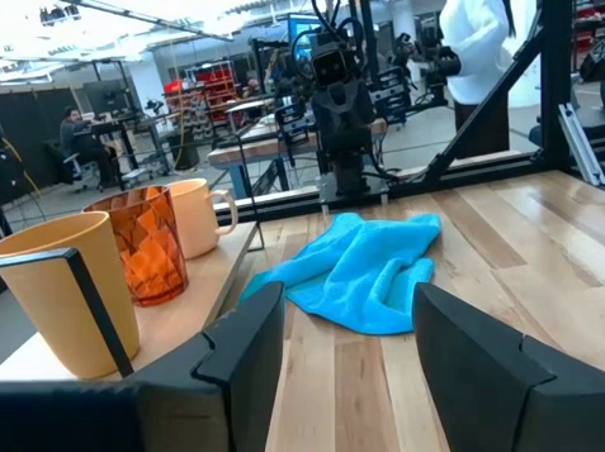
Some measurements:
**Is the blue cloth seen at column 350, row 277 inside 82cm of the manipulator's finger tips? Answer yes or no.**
yes

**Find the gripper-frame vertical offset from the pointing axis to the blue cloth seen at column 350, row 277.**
15.7cm down

